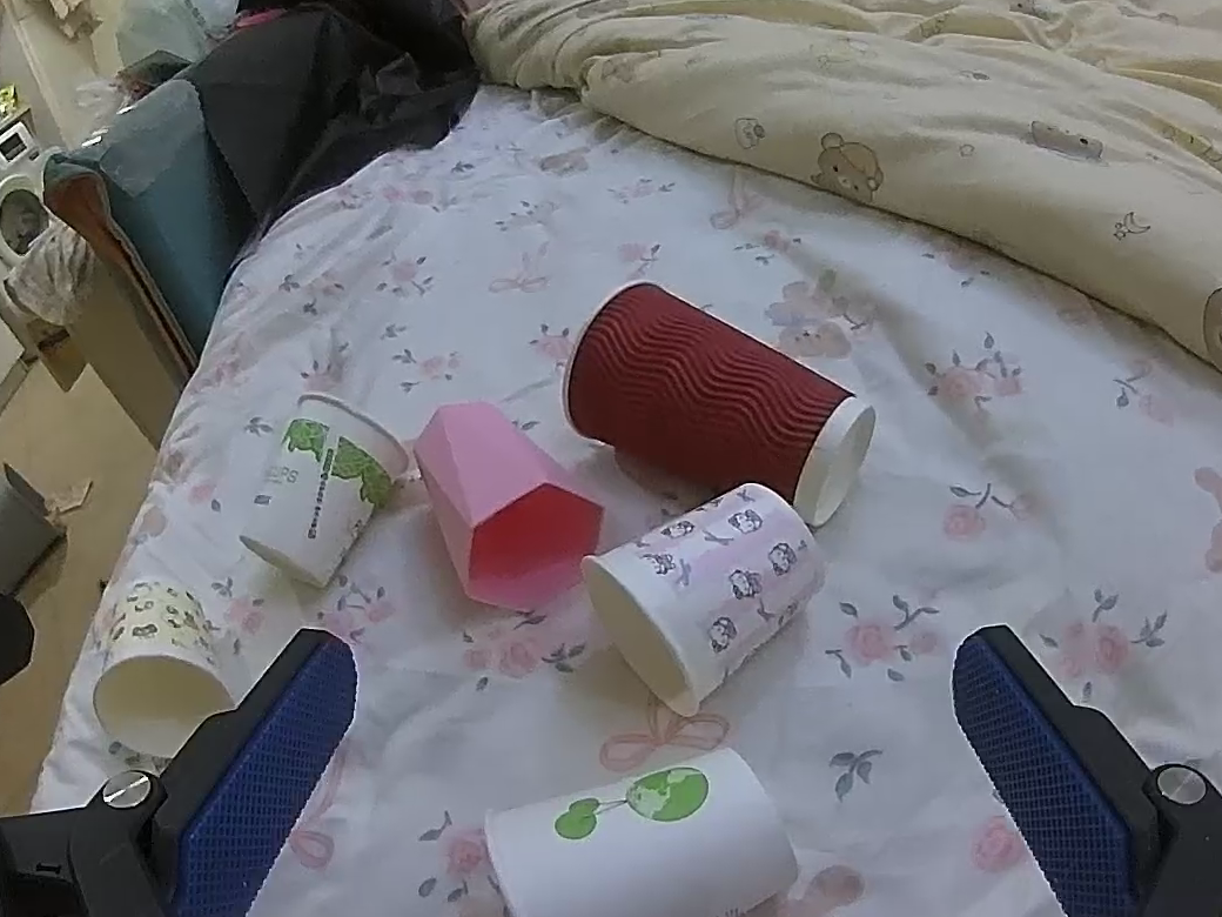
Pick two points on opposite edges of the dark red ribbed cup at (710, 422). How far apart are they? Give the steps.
Real size ≈ 6.9 cm
Endpoints: (686, 478), (749, 335)
Size in the image = √((749 - 686)² + (478 - 335)²) = 156 px
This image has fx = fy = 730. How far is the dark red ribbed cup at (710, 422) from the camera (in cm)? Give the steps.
Distance = focal length · real size / size in the image = 730 · 6.9 / 156 = 32.3 cm
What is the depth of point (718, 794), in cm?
19.0
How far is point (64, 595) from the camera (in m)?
1.034
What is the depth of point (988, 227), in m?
0.391
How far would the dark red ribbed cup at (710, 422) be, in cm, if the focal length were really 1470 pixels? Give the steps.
Distance = focal length · real size / size in the image = 1470 · 6.9 / 156 = 65.0 cm
